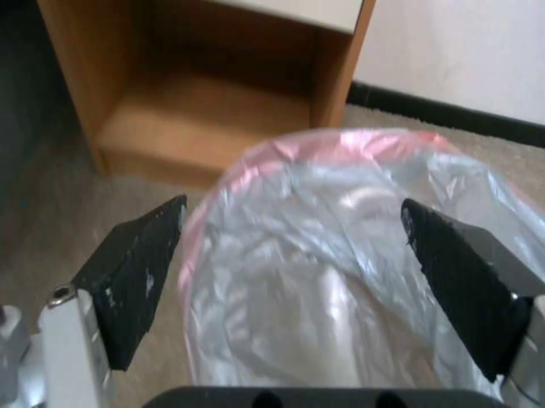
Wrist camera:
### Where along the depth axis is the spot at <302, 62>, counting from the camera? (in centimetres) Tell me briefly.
The camera sees the spot at <302, 62> at a depth of 63.0 cm.

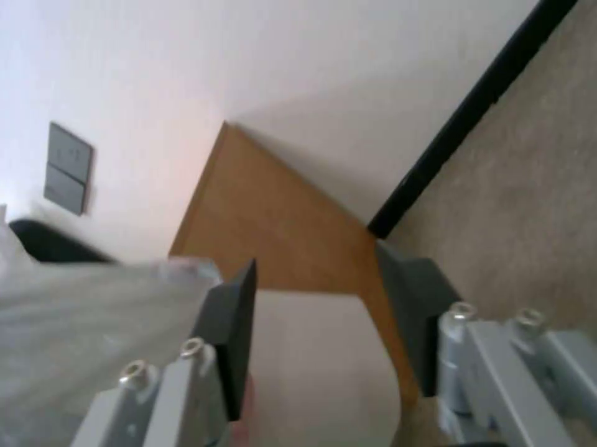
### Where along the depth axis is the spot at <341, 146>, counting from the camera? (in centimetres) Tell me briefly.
The camera sees the spot at <341, 146> at a depth of 63.4 cm.

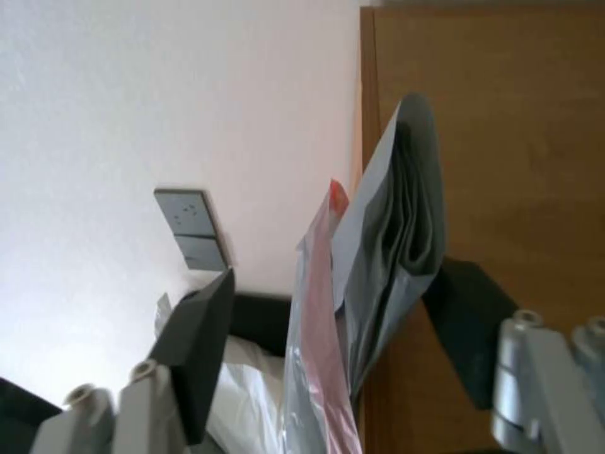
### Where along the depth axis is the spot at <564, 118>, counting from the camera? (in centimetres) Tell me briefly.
The camera sees the spot at <564, 118> at a depth of 20.6 cm.

